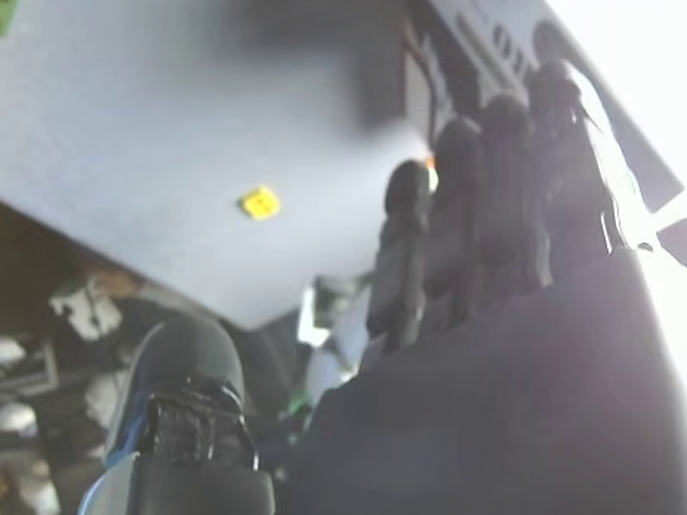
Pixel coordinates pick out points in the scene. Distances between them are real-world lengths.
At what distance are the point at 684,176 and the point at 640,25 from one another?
0.07 m

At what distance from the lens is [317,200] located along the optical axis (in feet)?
1.75

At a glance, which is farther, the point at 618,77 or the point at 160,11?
the point at 160,11

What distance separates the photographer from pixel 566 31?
19.8 cm

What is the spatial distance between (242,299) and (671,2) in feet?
1.84

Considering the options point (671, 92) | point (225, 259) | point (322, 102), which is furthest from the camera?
point (225, 259)

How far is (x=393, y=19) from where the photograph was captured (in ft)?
1.18

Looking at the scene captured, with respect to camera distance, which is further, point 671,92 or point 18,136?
point 18,136

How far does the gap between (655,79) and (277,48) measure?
0.790 feet

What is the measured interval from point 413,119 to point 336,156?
0.271ft

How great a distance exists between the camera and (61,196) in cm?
37.6

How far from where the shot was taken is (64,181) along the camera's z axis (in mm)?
365

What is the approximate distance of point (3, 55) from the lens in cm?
27.3

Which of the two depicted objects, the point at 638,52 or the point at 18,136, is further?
the point at 18,136

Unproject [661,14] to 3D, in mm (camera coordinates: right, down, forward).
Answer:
(142, -110, 199)

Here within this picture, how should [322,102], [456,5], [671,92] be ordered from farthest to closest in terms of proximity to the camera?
1. [322,102]
2. [456,5]
3. [671,92]

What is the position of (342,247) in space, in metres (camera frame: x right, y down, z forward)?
(0.000, -0.013, 0.665)

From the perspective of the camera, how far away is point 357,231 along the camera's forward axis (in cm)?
64.2

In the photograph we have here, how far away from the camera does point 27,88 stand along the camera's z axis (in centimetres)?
29.3

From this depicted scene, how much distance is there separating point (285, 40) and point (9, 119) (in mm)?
169

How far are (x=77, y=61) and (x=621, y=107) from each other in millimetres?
286

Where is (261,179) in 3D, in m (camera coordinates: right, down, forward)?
(-0.074, -0.071, 0.459)

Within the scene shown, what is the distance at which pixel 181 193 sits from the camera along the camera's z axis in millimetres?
429
